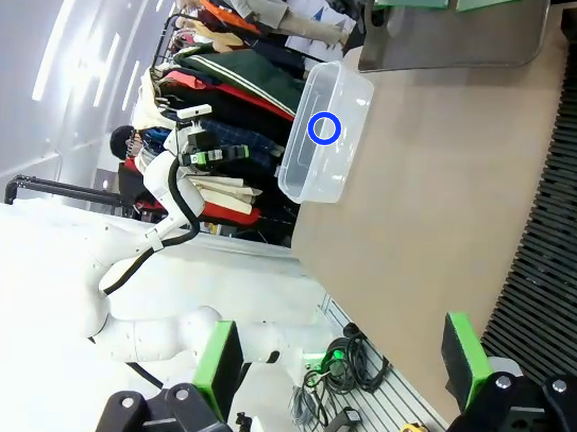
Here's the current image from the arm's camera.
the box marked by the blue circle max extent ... 30.1 cm
